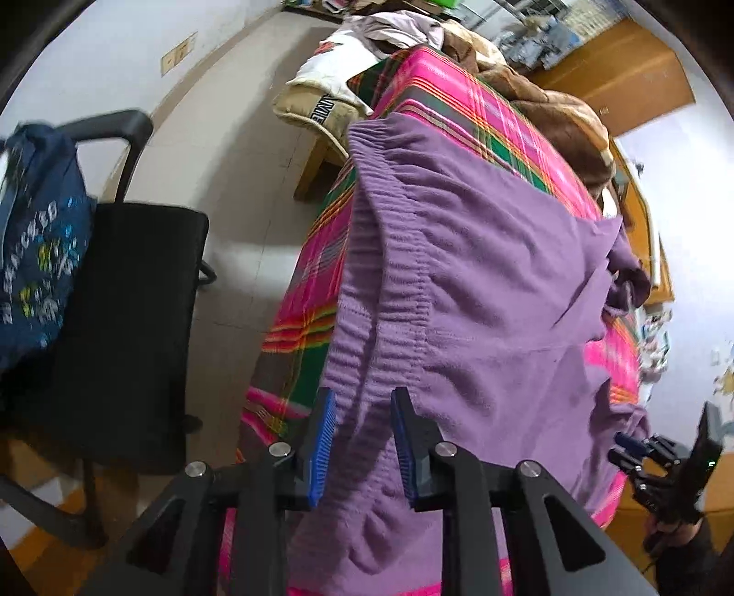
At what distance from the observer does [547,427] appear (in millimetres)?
180

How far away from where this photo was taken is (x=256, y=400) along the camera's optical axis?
240mm

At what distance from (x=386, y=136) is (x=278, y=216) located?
30.09 inches

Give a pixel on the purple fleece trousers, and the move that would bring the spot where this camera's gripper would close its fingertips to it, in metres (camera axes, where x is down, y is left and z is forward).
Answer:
(481, 275), offset (-0.062, -0.073, 0.033)

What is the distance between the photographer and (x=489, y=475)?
0.066 m

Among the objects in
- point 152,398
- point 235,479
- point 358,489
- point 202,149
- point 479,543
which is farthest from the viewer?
point 202,149

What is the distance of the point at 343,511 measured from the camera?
110 millimetres

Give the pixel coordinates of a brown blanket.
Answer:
[564, 115]

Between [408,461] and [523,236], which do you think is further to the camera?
[523,236]

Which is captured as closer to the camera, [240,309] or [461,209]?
[461,209]

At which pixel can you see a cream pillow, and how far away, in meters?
(321, 105), 0.468 meters

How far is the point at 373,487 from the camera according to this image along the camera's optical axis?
0.115 meters

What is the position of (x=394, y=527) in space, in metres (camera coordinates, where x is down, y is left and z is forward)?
(0.106, -0.016, 0.115)

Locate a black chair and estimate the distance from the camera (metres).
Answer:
(134, 294), 0.312 metres

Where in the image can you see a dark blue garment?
(36,237)

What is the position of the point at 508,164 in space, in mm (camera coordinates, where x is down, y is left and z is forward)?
(-171, -160, 250)

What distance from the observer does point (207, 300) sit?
718mm

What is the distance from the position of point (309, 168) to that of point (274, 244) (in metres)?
0.256

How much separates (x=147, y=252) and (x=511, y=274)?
0.465m

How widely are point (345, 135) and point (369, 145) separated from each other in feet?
1.534

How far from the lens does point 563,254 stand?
0.251 meters

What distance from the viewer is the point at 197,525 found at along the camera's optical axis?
43mm
